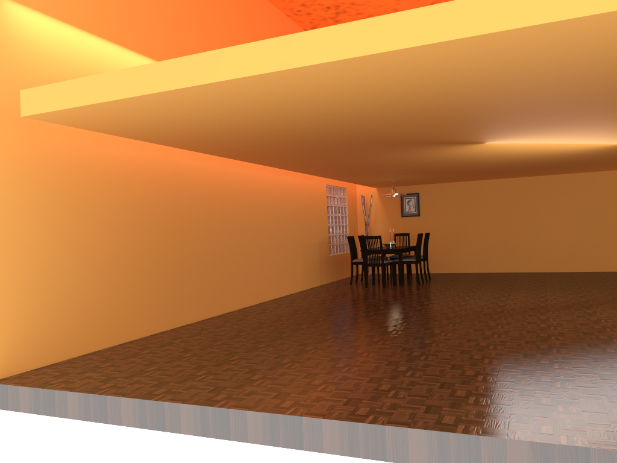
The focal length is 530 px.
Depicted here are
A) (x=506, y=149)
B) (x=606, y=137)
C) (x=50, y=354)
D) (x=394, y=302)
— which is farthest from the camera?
(x=394, y=302)

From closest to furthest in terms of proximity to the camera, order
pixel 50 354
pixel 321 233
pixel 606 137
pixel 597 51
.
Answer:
pixel 597 51 < pixel 50 354 < pixel 606 137 < pixel 321 233

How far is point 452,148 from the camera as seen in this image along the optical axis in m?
5.62

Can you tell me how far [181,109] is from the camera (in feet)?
11.1

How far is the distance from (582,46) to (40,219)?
367cm

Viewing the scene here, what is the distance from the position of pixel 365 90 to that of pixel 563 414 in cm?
198

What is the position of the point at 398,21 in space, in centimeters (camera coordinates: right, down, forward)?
(41, -95, 241)

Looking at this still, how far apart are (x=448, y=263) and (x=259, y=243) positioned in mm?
4565

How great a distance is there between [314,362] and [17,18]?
325cm

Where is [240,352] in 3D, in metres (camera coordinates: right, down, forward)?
(-0.53, 0.93, 4.11)

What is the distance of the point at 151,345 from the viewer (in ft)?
14.9

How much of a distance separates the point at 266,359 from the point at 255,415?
1.13m

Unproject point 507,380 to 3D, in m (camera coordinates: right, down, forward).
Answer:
(1.15, 0.86, 3.10)

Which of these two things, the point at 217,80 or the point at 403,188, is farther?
the point at 403,188

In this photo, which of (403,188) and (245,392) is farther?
(403,188)

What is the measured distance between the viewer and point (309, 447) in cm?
262

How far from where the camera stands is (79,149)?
4337mm

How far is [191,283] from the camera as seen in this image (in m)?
5.65

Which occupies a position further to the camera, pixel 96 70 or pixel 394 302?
pixel 394 302

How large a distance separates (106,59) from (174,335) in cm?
253

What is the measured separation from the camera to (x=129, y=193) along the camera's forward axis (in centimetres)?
484

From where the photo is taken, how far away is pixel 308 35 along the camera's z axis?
8.49 ft

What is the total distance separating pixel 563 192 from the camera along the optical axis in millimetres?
9367
